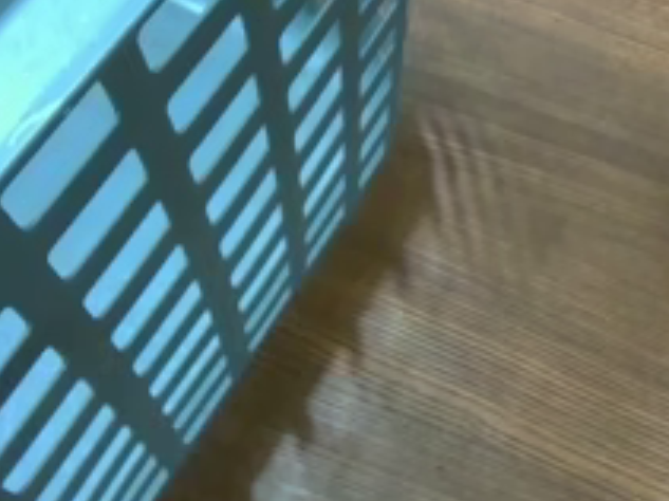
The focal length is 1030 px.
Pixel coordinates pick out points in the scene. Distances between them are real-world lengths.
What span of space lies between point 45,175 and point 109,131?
15 millimetres

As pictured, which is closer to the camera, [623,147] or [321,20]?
[321,20]

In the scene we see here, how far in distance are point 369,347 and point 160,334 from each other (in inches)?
5.94

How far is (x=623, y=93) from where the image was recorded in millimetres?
455

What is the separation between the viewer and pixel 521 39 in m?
0.473

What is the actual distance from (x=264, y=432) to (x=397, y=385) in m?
0.052

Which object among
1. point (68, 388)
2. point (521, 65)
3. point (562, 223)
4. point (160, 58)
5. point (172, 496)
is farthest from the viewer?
point (521, 65)

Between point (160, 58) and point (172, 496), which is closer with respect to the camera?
point (160, 58)

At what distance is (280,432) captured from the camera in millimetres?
408

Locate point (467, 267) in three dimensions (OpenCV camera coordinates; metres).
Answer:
(0.055, 0.007, 0.428)

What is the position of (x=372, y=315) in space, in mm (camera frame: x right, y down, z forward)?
(17, 26, 424)

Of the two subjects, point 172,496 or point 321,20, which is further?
point 172,496

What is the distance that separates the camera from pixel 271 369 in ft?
1.373

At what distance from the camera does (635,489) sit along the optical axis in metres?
0.382

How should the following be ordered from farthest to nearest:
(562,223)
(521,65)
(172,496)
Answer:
1. (521,65)
2. (562,223)
3. (172,496)

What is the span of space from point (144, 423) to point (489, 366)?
14.9 centimetres

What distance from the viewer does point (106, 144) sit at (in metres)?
0.204

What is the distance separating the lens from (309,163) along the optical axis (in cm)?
32.0

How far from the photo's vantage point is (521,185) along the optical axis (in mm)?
441

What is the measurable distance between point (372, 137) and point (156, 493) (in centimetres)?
13.9

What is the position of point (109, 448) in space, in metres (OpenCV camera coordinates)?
(-0.056, 0.052, 0.295)

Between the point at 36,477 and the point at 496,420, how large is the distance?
19.0 cm

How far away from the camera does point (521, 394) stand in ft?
1.320
